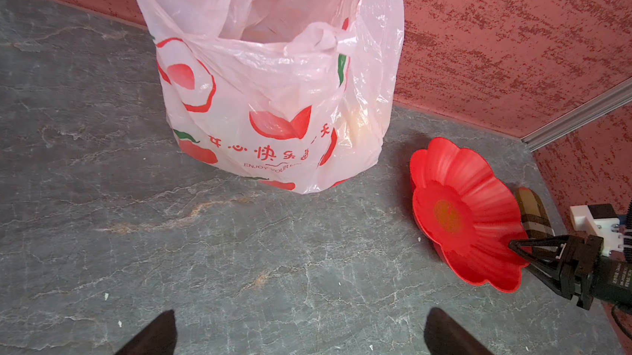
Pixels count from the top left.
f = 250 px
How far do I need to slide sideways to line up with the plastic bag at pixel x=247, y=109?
4.1 cm to the left, more or less.
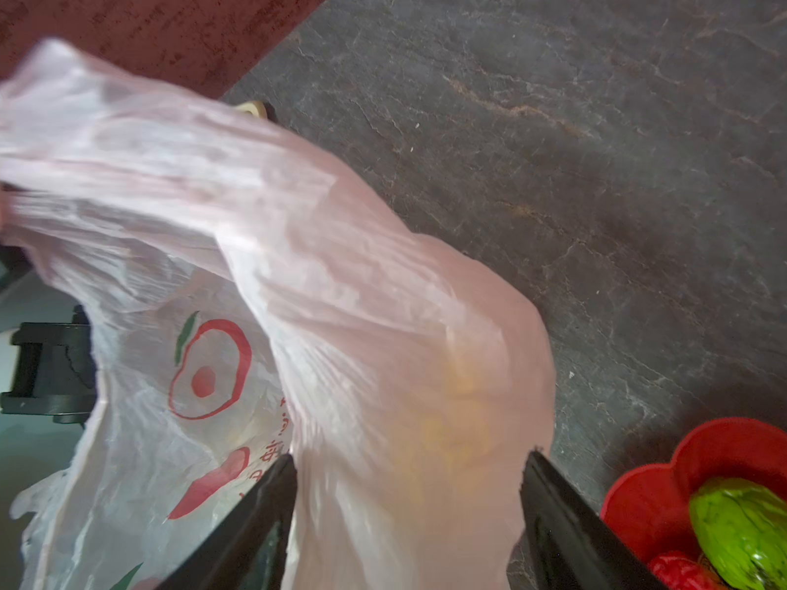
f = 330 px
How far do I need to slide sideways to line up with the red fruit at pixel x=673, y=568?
20.1 cm to the right, more or less.
